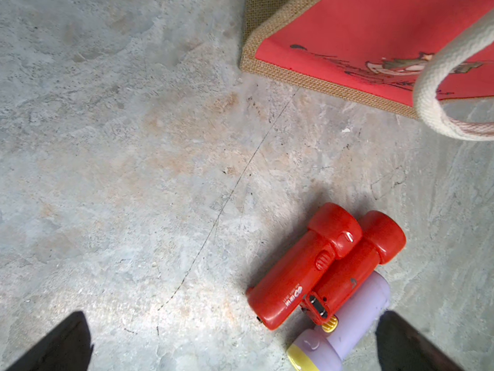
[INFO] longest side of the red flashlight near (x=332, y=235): 5 in
